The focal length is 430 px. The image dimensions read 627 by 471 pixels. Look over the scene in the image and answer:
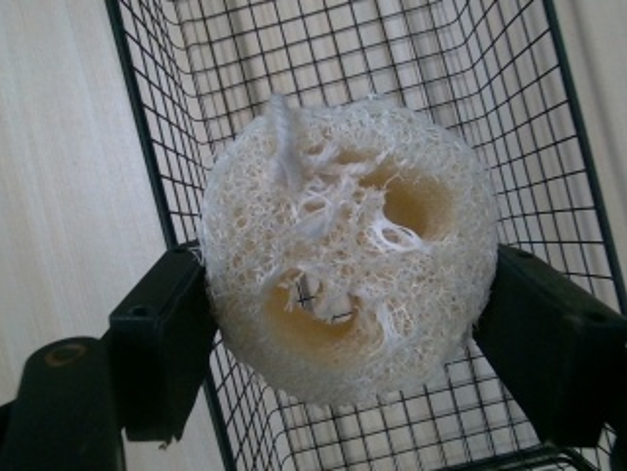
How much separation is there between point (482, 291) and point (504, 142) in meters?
0.171

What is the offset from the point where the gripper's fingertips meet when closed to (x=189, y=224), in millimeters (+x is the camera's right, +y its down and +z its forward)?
(-72, -12, 112)

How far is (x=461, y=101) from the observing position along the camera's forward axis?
0.222 meters

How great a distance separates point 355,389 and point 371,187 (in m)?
0.034

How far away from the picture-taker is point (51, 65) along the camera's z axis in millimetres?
225

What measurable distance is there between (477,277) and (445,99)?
0.173m

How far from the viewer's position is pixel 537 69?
0.721ft

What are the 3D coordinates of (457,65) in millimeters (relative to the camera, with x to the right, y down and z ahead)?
(74, -88, 221)

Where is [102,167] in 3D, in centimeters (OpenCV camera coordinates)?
(-11.3, -3.6, 22.5)

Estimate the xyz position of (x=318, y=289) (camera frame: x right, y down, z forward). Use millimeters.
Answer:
(1, 9, 72)

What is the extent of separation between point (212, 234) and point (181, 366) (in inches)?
0.92

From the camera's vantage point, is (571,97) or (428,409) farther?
(428,409)

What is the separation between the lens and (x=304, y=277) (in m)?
0.073

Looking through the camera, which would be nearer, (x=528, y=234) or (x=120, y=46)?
(x=120, y=46)

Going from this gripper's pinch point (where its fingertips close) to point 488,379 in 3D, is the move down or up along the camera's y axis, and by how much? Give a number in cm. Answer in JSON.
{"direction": "down", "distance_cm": 6.9}

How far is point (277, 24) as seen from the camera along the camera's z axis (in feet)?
0.728

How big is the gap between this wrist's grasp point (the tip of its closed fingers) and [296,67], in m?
0.145

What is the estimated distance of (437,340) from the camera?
0.072 metres

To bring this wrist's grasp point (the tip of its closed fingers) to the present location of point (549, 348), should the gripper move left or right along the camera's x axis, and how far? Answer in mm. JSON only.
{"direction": "right", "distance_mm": 32}

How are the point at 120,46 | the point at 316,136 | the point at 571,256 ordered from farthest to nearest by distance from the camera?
1. the point at 571,256
2. the point at 120,46
3. the point at 316,136

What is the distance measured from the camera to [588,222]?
22.1 cm

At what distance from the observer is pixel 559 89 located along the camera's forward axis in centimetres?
22.0

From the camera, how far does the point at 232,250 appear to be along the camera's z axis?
68 millimetres

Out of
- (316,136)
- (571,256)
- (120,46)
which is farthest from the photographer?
(571,256)

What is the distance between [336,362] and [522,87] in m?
0.206

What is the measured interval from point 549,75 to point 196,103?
18.3cm

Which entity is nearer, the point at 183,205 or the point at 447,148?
the point at 447,148
